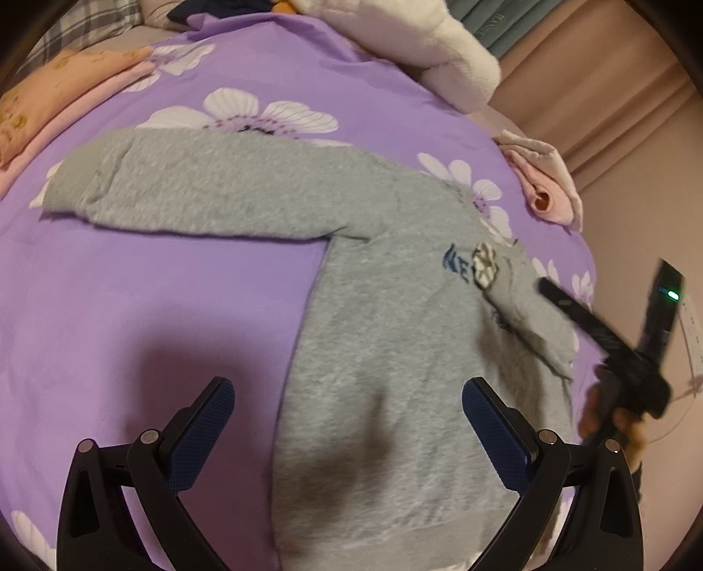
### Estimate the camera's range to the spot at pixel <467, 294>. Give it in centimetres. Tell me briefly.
I'd say 27.6 cm.

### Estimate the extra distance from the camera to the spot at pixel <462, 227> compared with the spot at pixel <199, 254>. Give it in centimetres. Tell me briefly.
Around 17.5 cm, I think.

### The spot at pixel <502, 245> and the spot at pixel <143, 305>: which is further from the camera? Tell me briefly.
The spot at pixel <502, 245> is farther.

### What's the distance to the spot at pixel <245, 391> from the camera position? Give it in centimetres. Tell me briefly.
The spot at pixel <245, 391> sits about 13.8 cm away.

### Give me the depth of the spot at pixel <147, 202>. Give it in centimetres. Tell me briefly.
It's roughly 13.9 cm from the lens.

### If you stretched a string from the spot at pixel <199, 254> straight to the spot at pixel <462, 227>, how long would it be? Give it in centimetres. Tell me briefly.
Best guess: 31.0 cm.

